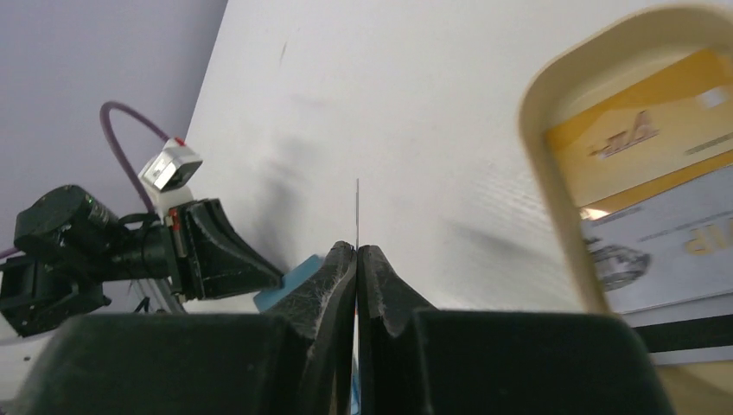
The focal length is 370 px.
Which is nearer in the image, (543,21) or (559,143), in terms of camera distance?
(559,143)

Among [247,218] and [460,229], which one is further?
[247,218]

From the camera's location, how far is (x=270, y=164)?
0.48 m

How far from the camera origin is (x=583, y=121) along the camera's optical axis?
22.1cm

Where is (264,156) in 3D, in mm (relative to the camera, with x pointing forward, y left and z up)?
(498, 133, 67)

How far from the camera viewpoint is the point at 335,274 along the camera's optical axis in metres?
0.10

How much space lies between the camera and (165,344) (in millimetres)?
32

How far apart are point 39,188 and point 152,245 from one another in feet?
1.46

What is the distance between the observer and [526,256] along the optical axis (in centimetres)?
24.5

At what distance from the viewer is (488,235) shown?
26.5 cm

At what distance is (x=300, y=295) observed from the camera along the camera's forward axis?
8.9 cm

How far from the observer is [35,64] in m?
0.59

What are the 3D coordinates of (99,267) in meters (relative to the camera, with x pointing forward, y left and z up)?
(0.377, 0.269, -0.063)

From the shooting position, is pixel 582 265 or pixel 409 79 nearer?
pixel 582 265

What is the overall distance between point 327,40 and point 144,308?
0.59m

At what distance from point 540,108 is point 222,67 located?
577 mm

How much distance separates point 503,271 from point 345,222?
0.540 feet
